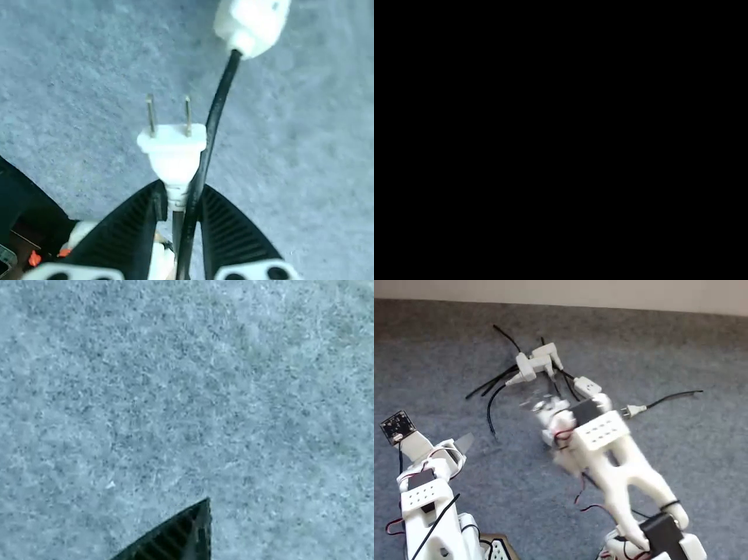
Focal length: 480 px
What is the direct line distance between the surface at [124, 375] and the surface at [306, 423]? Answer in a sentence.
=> It comes to 61 mm.
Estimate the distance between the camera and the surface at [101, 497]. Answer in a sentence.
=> Its depth is about 151 mm.
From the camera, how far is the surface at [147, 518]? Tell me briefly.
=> Close to 149 mm.
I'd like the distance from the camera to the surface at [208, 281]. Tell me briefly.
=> Roughly 164 mm from the viewpoint.
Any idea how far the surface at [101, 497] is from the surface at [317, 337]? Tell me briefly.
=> roughly 87 mm
